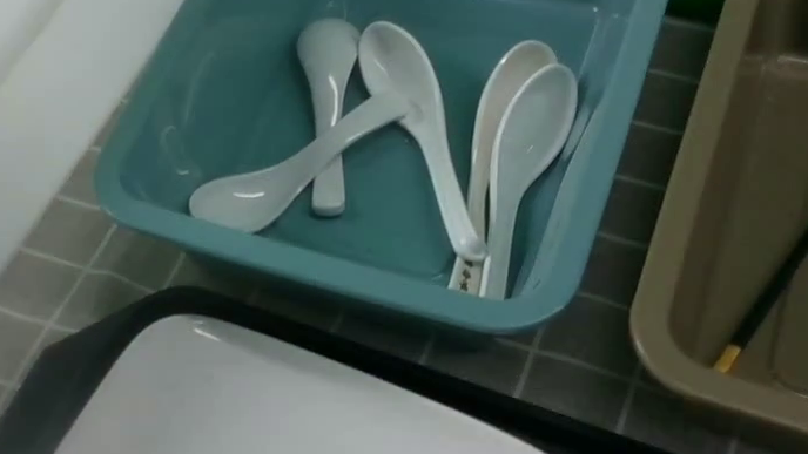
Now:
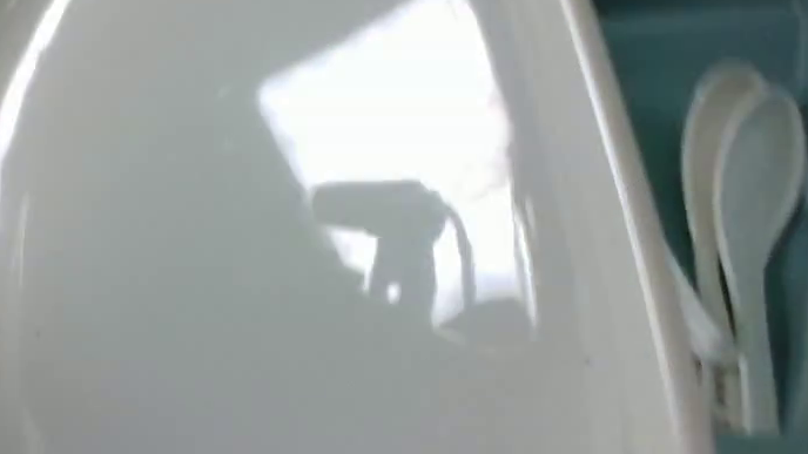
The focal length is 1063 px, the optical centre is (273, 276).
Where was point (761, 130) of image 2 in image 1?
[545, 94]
